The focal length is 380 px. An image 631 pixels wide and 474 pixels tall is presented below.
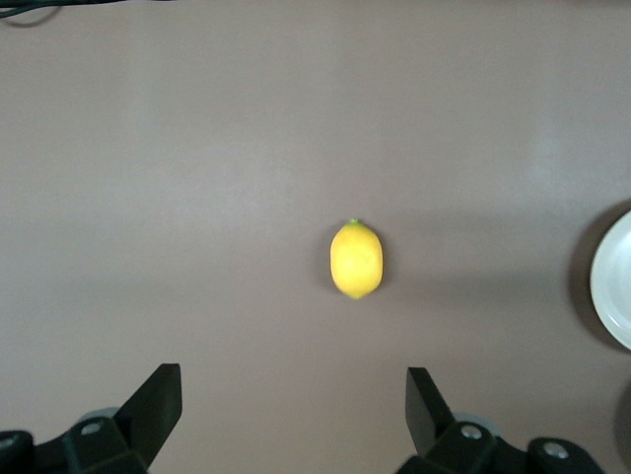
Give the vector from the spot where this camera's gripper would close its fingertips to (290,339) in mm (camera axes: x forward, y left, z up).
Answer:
(344, 27, -68)

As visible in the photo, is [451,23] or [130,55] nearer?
[451,23]

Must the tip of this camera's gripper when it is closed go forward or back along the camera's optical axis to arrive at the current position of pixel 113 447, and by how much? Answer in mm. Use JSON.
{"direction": "back", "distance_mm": 63}

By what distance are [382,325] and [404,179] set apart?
18.9cm

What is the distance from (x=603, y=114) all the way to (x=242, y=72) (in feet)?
1.44

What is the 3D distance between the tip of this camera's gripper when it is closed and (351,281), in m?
0.28

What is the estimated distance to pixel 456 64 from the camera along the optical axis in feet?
1.50

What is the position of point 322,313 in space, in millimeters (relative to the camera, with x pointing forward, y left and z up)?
(502, -6, -95)

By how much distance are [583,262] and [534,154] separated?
145 mm

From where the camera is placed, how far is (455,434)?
10.4cm

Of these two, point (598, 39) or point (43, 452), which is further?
point (598, 39)

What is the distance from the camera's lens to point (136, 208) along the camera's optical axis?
51.0 centimetres

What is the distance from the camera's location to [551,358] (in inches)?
18.93

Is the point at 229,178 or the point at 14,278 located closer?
the point at 229,178

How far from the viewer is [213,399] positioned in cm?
52.7

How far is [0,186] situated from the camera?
52.4 centimetres

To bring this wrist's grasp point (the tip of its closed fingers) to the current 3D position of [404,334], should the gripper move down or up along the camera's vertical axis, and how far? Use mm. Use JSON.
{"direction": "down", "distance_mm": 58}

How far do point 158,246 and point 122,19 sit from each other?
29.6 cm

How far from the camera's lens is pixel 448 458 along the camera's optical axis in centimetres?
9.4

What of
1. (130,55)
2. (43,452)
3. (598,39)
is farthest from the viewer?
(130,55)

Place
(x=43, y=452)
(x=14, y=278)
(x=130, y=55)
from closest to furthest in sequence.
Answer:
(x=43, y=452) < (x=130, y=55) < (x=14, y=278)

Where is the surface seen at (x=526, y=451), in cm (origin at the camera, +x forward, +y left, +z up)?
(10.0, -5.5, -5.5)

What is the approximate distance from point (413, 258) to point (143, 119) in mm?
394

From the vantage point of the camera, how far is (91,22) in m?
0.49

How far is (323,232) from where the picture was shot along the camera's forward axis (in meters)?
0.49

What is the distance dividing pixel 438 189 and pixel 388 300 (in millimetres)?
154

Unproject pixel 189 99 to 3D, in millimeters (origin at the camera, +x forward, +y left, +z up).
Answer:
(490, 166, 183)
